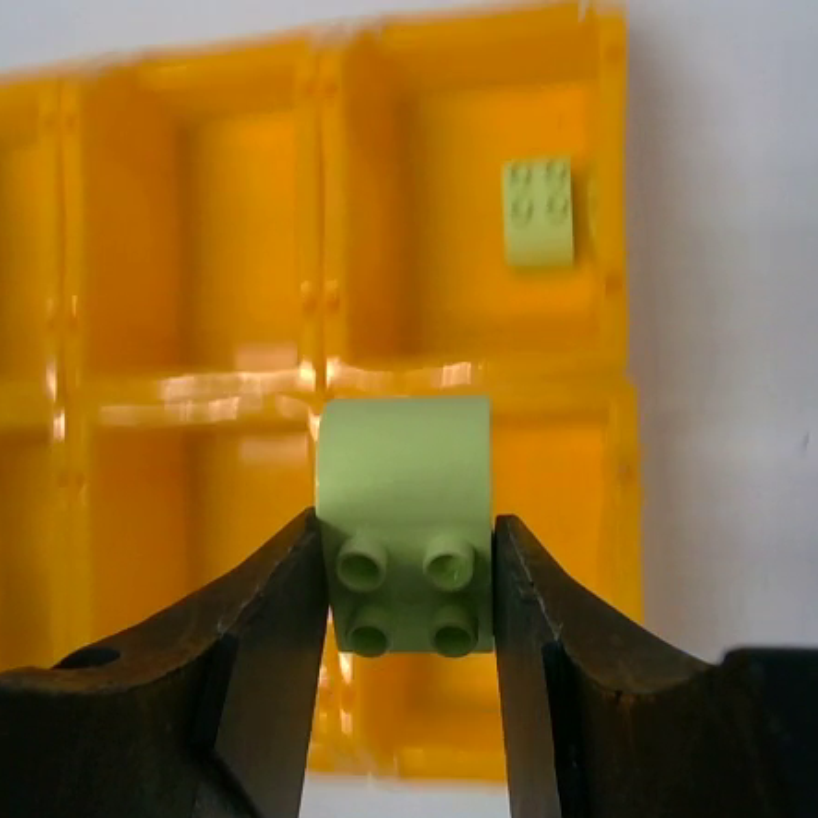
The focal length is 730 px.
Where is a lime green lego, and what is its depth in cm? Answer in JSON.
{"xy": [405, 479], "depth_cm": 13.3}
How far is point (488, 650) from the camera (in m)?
0.139
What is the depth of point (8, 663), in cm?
40.2
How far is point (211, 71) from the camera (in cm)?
35.1
